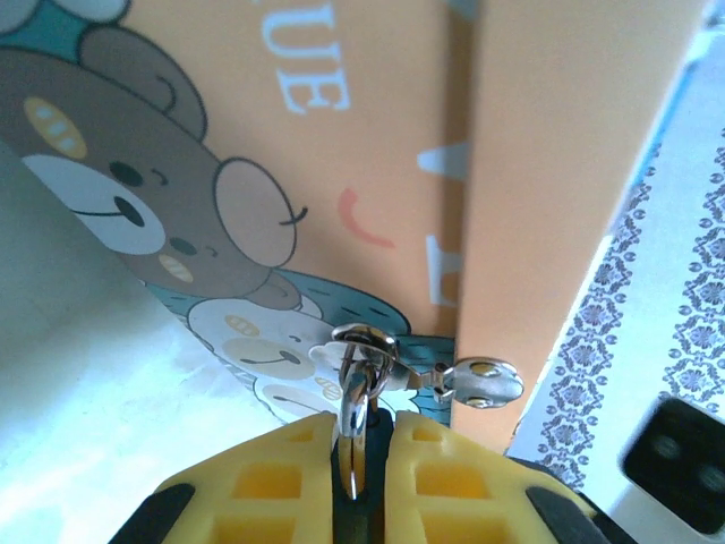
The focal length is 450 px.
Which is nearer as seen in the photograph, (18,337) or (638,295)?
(18,337)

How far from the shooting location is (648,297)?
1.995ft

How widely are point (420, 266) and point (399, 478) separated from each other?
0.104 feet

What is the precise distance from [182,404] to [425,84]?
4.57 inches

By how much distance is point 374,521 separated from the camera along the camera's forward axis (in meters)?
0.07

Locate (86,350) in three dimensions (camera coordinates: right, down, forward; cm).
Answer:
(-5.7, 1.6, 9.3)

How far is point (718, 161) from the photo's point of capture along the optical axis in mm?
581

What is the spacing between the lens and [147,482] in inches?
4.72

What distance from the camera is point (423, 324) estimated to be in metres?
0.07

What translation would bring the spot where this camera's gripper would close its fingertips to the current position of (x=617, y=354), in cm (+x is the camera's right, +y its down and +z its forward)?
(36.9, 7.6, 52.7)

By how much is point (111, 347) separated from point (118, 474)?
34 mm

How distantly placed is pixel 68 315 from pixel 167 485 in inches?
1.75

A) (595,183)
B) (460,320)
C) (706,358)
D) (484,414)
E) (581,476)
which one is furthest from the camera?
(581,476)

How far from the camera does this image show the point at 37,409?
0.09 metres

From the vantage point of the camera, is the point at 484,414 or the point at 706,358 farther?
the point at 706,358

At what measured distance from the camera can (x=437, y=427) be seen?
0.08 meters

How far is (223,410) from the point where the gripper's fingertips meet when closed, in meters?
0.07

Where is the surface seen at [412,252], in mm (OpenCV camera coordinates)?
(8, -3, 60)

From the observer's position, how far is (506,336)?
0.07 meters

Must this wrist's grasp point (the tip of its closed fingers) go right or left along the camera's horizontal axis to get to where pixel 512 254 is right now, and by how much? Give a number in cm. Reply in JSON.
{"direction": "right", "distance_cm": 1.8}

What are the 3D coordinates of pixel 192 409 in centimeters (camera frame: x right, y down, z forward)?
(-4.8, 4.0, 13.2)

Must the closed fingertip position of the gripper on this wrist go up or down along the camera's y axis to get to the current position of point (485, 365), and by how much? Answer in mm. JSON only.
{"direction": "up", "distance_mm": 19}

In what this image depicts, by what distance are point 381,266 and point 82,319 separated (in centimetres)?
6.6

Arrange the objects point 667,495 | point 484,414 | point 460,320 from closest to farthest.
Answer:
1. point 460,320
2. point 484,414
3. point 667,495

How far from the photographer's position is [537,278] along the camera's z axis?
0.06m

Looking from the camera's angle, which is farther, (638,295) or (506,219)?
(638,295)
